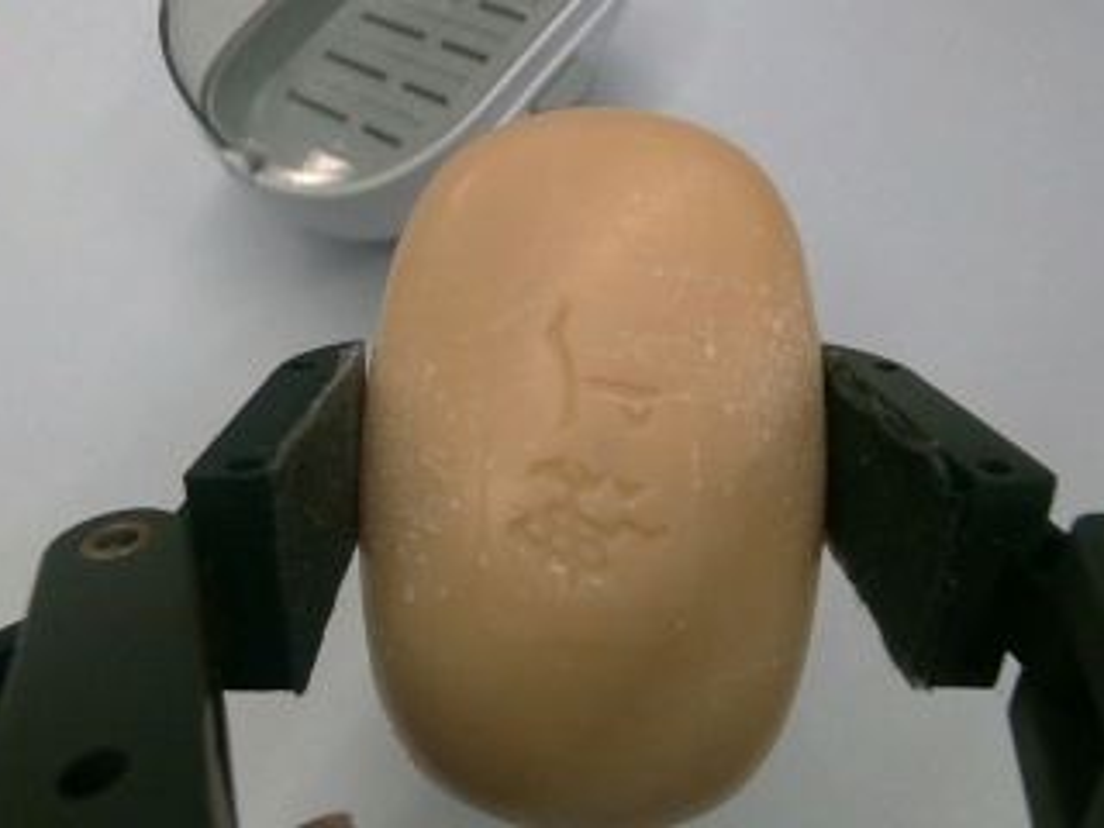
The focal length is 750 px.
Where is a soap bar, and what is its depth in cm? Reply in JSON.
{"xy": [591, 474], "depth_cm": 7.6}
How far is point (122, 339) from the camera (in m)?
0.216
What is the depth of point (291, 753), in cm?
18.3
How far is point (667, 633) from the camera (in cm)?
7.5
